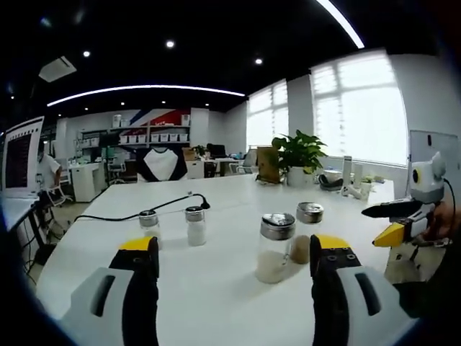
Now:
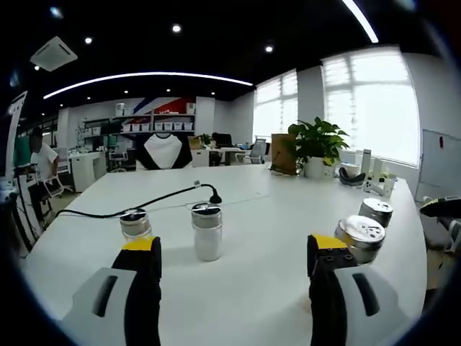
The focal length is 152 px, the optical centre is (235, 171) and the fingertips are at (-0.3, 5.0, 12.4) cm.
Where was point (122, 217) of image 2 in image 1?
[141, 215]
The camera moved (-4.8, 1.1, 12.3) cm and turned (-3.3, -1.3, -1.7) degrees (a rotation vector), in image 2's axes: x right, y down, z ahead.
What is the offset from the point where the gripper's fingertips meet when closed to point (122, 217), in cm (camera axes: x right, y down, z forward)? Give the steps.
Same point in image 1: (141, 215)
Lens distortion: significant, but it mostly cancels in the depth
Corrected for the turn = (141, 215) rotated by (3.3, 1.3, 1.7) degrees = (146, 202)
Shift in x = 146 - 122 = 24 px
Pixels from centre = 146 - 235 = -89 px
Depth = (focal length * move right - pixels from centre * move ahead) / shift = (152 * (-4.8) - (-89) * 12.3) / 24 = (-729.6 - (-1094.7)) / 24 = 365.1 / 24 = 15.2 cm
Right of the camera ~ -14.8 cm
Down from the camera ~ 6.1 cm
Offset = (right, down, depth) - fingertips = (-14.8, 6.1, 15.2) - (-0.3, 5.0, 12.4) = (-14.5, 1.1, 2.8) cm
Between the fingers? no
